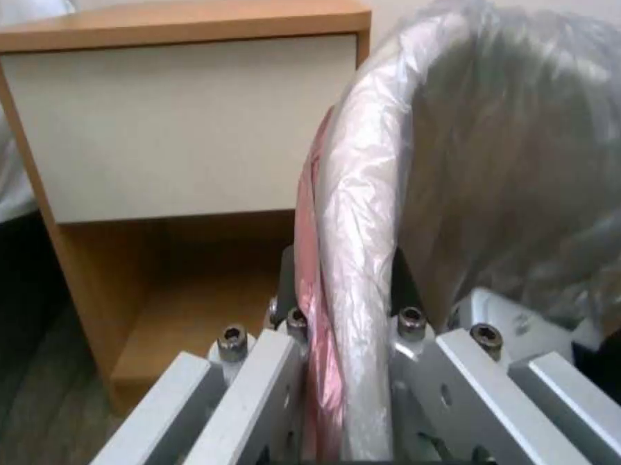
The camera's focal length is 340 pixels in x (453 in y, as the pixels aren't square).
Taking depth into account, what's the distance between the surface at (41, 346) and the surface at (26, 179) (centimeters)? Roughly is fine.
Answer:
34 centimeters
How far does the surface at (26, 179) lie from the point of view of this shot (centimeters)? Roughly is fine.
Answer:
43 centimeters
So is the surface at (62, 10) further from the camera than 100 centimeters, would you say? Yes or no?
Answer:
no
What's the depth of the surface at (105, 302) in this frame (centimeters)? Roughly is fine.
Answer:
51 centimeters
